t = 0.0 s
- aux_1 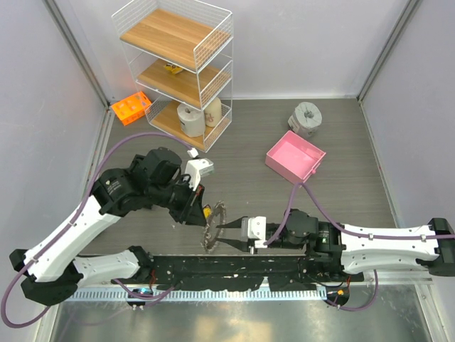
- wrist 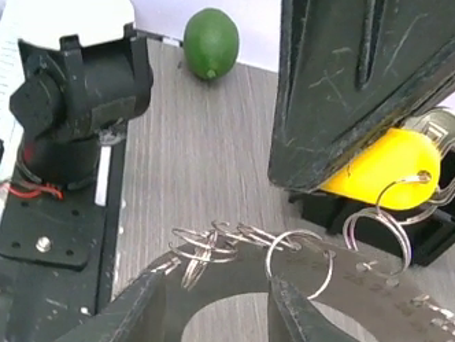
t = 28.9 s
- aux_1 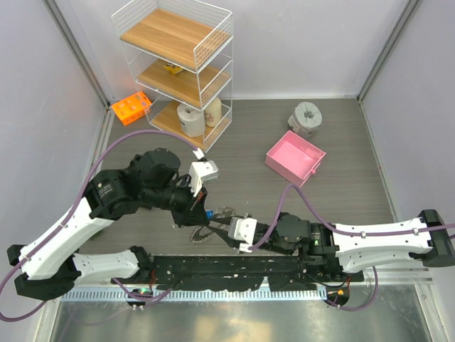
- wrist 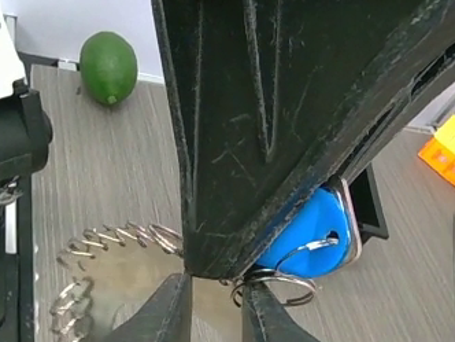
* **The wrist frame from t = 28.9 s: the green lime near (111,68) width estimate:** 6.4 cm
